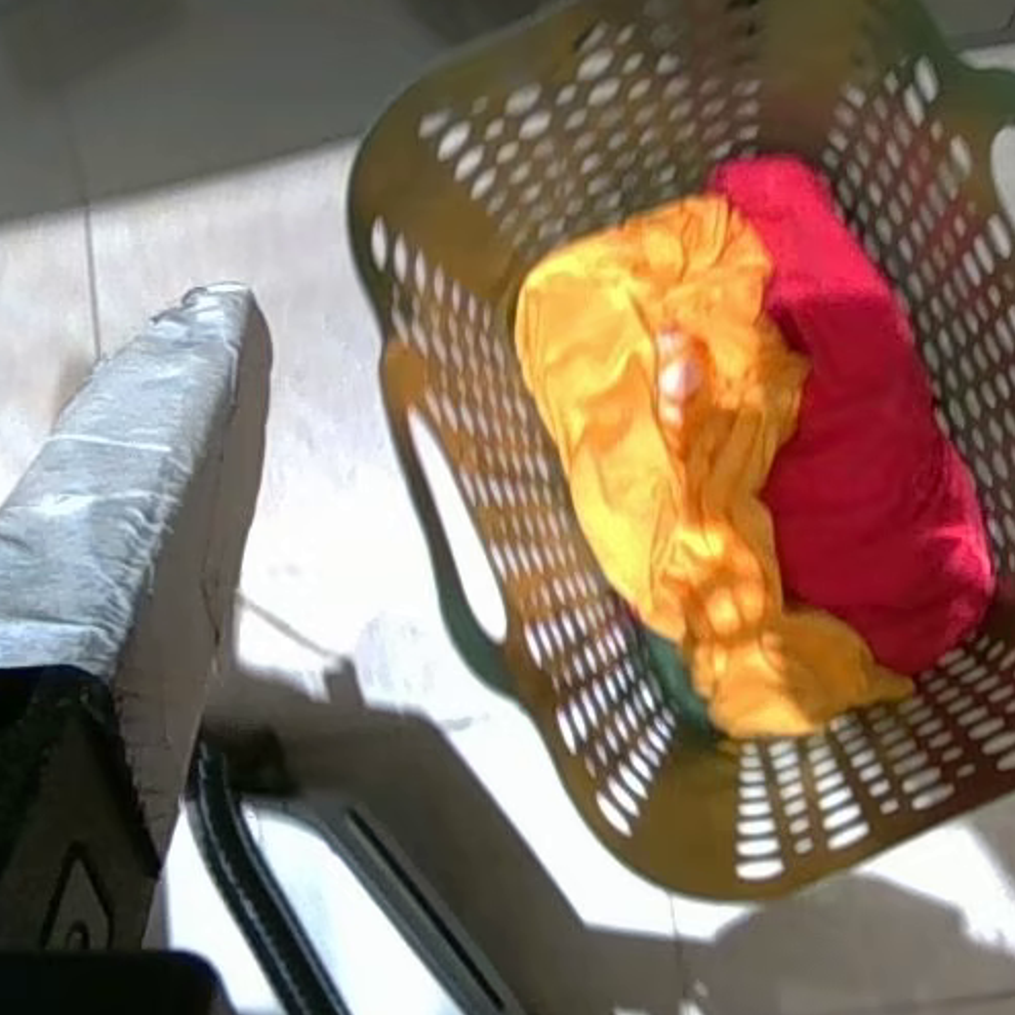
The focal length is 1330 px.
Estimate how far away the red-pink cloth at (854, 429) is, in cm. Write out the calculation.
Real size ≈ 30.3 cm
Edge pixels: (789, 156), (912, 671)
Size in the image = √((912 − 789)² + (671 − 156)²) = 529 px
Depth = focal length × real size ÷ size in the image = 1330 × 30.3 ÷ 529 = 76.2 cm
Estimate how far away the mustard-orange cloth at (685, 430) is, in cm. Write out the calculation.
Real size ≈ 31.0 cm
Edge pixels: (614, 227), (792, 732)
Size in the image = √((792 − 614)² + (732 − 227)²) = 535 px
Depth = focal length × real size ÷ size in the image = 1330 × 31.0 ÷ 535 = 77.1 cm
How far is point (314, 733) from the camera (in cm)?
84.6
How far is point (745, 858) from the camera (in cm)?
56.8
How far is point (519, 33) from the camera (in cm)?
58.4
